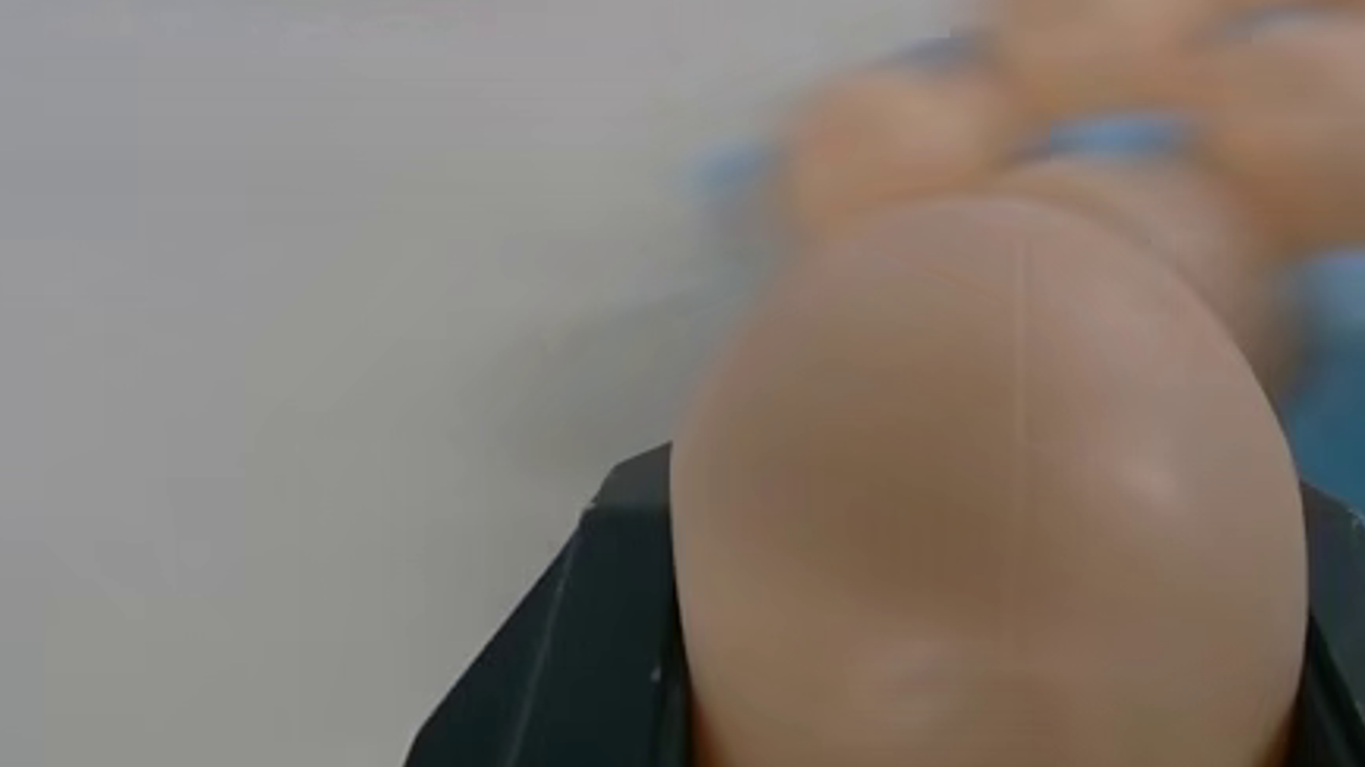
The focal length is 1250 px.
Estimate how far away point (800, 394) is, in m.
0.064
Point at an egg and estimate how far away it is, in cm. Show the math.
Position in the image: (992, 513)
Opposite edges: (680, 595), (1303, 595)
Span in pixels = 1303 - 680 = 623 px
Physical span ≈ 3.2 cm
Depth = focal length · physical span / span in pixels = 1250 · 3.2 / 623 = 6.4 cm
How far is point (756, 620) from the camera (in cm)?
6.4
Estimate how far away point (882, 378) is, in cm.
6.3
